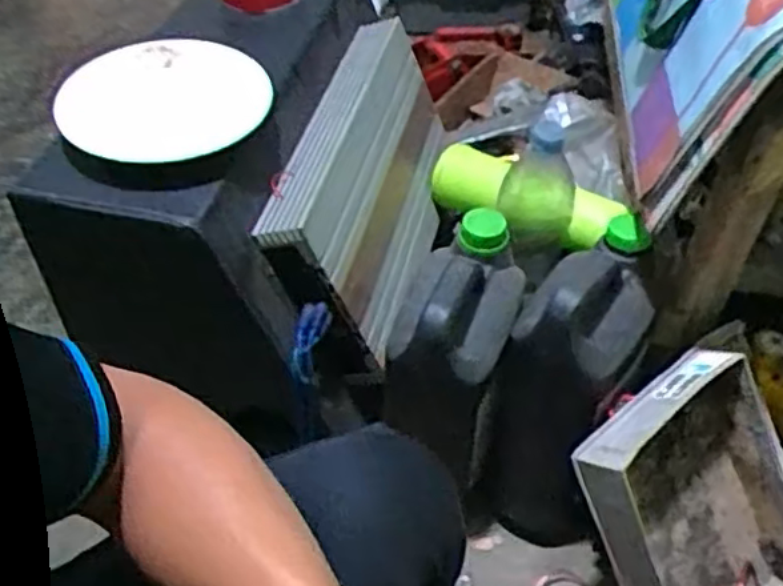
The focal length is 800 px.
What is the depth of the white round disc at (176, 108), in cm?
79.8
